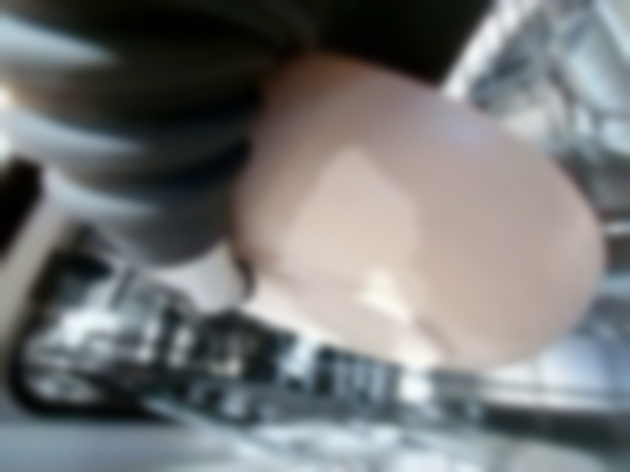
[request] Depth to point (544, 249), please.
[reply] ~0.085 m.
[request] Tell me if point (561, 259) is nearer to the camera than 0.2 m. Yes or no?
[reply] Yes.
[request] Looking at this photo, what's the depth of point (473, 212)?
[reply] ~0.080 m.
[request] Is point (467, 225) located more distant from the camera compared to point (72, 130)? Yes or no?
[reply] Yes.
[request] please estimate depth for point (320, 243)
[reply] ~0.086 m.
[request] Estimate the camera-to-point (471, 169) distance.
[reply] ~0.077 m.
